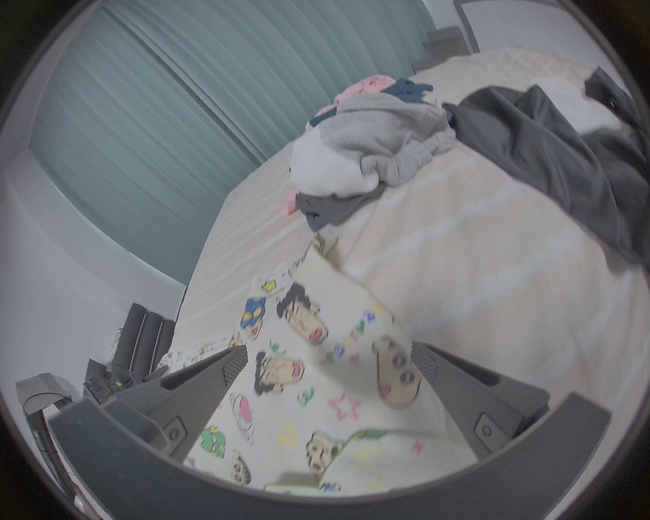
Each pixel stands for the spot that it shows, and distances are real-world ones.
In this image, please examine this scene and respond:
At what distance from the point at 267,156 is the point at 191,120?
600 millimetres

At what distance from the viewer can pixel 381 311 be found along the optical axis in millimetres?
148

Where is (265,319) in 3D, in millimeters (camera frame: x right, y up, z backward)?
(-77, -77, -217)

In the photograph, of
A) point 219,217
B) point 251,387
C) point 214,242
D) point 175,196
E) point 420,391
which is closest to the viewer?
point 420,391

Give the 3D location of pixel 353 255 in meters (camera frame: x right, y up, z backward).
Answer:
(0.033, 0.005, -0.199)

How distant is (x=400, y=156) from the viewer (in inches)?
8.59

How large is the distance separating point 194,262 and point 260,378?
1939mm

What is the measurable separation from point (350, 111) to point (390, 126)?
68 mm

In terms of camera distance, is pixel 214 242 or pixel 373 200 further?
pixel 214 242

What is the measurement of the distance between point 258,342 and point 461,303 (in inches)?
8.69

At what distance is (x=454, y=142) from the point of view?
0.197m

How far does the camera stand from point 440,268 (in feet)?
0.452

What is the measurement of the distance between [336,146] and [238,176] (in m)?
1.258

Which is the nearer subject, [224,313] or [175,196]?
[224,313]

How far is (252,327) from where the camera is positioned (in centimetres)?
22.1

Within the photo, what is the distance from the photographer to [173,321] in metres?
1.395

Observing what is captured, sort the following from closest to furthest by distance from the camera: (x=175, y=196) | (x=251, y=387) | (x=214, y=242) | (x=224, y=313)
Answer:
(x=251, y=387), (x=224, y=313), (x=214, y=242), (x=175, y=196)

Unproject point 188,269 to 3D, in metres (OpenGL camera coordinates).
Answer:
(-1.495, -0.103, -1.624)

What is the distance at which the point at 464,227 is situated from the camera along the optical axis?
0.141 metres

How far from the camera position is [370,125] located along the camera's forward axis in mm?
200

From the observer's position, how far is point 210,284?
401 mm

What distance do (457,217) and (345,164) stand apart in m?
0.139
